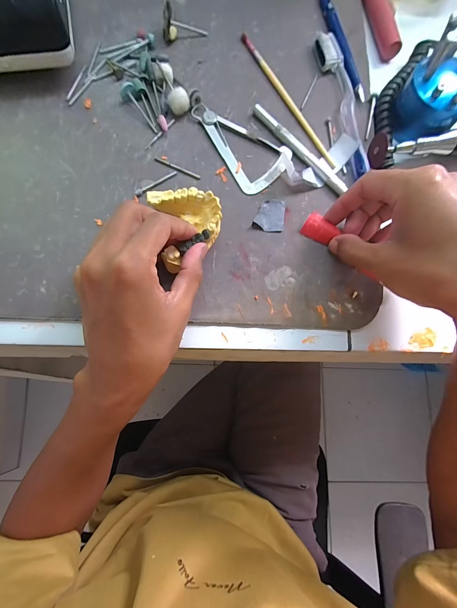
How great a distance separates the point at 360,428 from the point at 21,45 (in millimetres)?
1160

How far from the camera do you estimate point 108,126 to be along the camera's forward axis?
27.9 centimetres

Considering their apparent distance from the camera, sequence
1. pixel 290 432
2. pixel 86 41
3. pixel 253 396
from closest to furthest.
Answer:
1. pixel 86 41
2. pixel 290 432
3. pixel 253 396

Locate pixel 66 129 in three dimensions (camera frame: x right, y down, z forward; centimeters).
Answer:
(-14.8, -15.2, 27.2)

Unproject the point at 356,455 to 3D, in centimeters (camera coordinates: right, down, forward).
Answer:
(44.6, 54.4, 94.5)

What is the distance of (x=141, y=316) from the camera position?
17.4cm

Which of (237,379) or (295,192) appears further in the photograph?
(237,379)

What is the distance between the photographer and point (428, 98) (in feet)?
0.963

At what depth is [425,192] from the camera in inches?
7.77

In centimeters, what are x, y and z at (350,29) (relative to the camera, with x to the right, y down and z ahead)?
(12.1, -27.0, 35.7)

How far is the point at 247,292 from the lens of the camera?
0.248m

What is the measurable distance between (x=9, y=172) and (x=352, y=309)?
32.0 centimetres

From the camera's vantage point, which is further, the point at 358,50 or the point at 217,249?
the point at 358,50

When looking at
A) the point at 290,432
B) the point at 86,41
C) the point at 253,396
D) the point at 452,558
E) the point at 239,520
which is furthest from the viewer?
the point at 253,396

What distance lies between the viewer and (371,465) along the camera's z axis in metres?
0.932

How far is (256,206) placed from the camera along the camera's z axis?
274mm

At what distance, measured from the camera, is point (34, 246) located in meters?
0.232

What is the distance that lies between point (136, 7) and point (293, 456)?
1.812 feet

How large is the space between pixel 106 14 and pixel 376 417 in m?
1.143

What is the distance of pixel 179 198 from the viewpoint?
9.62 inches

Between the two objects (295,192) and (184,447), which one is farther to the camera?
(184,447)

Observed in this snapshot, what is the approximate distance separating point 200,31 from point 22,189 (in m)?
0.235

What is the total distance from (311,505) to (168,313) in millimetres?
399
